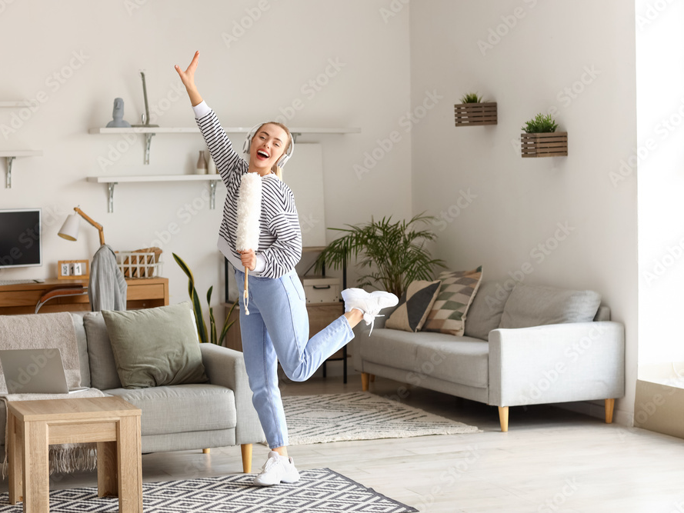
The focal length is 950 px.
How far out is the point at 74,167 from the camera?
20.8 feet

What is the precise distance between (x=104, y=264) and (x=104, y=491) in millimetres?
2099

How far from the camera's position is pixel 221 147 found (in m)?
3.89

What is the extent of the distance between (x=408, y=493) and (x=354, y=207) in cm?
355

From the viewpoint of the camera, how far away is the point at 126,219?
6.50 metres

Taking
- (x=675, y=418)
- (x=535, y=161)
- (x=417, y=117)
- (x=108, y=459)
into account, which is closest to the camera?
(x=108, y=459)

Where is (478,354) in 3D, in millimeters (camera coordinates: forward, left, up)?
(5119, -738, -531)

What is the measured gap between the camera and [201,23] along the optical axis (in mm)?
6640

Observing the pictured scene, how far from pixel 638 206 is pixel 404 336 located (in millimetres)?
1609

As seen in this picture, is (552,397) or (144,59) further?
(144,59)

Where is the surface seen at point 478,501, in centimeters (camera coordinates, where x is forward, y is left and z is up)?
(376, -54, -97)

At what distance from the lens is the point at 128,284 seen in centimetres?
601

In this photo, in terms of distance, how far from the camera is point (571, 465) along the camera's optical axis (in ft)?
14.2

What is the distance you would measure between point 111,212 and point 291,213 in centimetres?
296

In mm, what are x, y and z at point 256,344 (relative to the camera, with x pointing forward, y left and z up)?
(3946, 354, -367)

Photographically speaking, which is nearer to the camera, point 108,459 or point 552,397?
point 108,459

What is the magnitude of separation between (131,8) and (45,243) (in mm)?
1694

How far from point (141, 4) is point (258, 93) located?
3.31 feet

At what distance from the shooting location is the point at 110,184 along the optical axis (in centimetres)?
640

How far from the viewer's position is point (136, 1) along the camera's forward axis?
6.46 meters

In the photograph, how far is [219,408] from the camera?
4.17 metres

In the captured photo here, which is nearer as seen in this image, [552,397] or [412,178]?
[552,397]

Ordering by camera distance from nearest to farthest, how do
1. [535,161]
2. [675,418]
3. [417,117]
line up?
1. [675,418]
2. [535,161]
3. [417,117]
